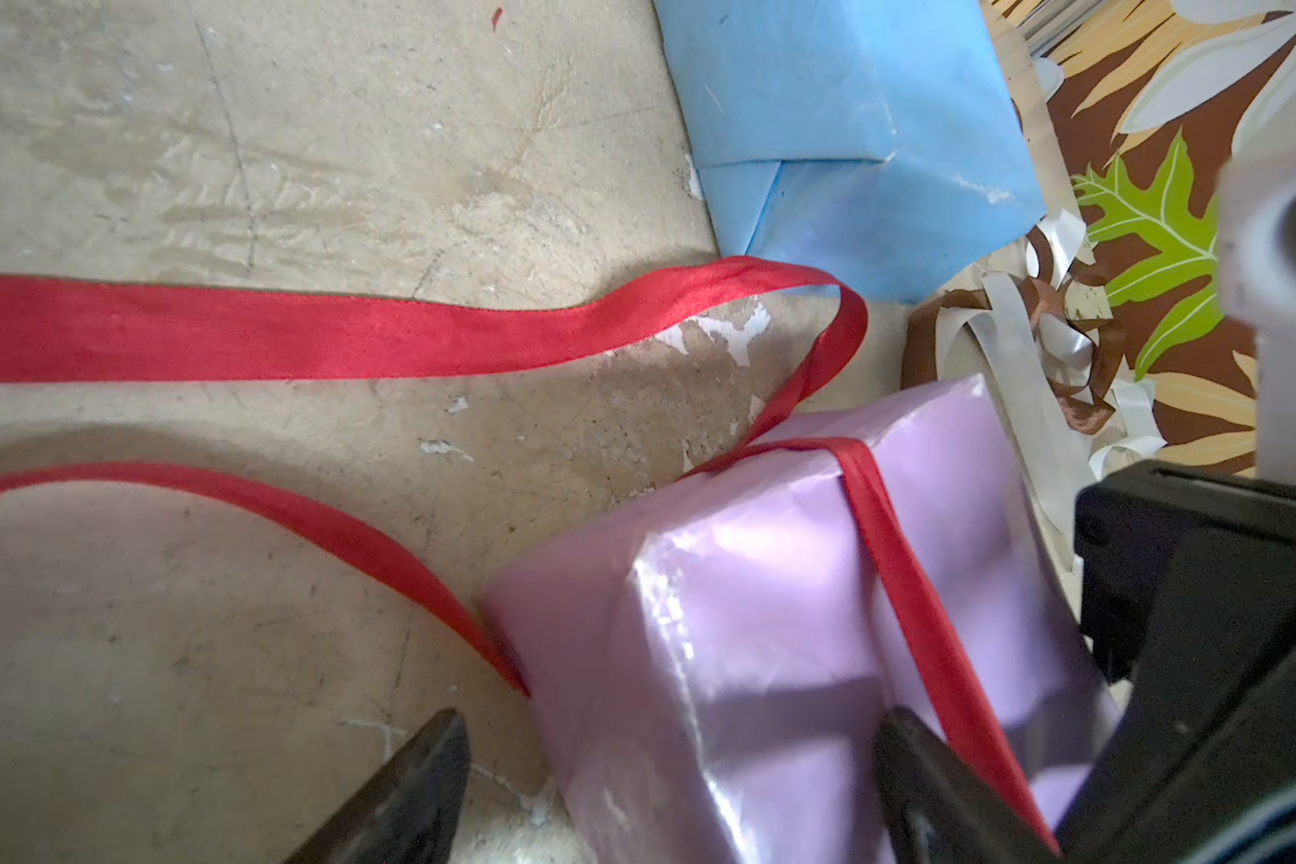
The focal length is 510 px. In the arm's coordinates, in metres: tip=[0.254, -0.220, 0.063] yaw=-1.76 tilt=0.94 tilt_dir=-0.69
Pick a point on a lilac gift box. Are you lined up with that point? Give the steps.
Lilac gift box: at (782, 631)
Where the gripper would land if lowered straight down: (679, 740)
Error right in the picture ≈ 0.009 m
Error up in the picture ≈ 0.018 m
Picture right, in the arm's axes = (cos(yaw), sin(yaw)) = (cos(-1.76), sin(-1.76)) = (-0.188, -0.982)
Picture up, in the arm's axes = (-sin(yaw), cos(yaw)) = (0.982, -0.188)
Move = error right × picture right + error up × picture up = 0.009 × (-0.188, -0.982) + 0.018 × (0.982, -0.188) = (0.016, -0.012) m
Target = tip + move = (0.254, -0.220) + (0.016, -0.012) = (0.270, -0.232) m
Distance to move = √(0.016² + (-0.012)²) = 0.02000 m
Lined up (within 0.02 m)? 0.02000 ≥ 0.02, so no
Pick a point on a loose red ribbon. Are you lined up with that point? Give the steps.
Loose red ribbon: at (349, 331)
Where the gripper would land if lowered straight down: (679, 740)
Error right in the picture ≈ -0.065 m
Error up in the picture ≈ 0.084 m
Picture right, in the arm's axes = (cos(yaw), sin(yaw)) = (cos(-1.76), sin(-1.76)) = (-0.188, -0.982)
Picture up, in the arm's axes = (-sin(yaw), cos(yaw)) = (0.982, -0.188)
Move = error right × picture right + error up × picture up = -0.065 × (-0.188, -0.982) + 0.084 × (0.982, -0.188) = (0.095, 0.048) m
Target = tip + move = (0.254, -0.220) + (0.095, 0.048) = (0.349, -0.172) m
Distance to move = √(0.095² + 0.048²) = 0.106 m
Lined up (within 0.02 m)? 0.106 ≥ 0.02, so no
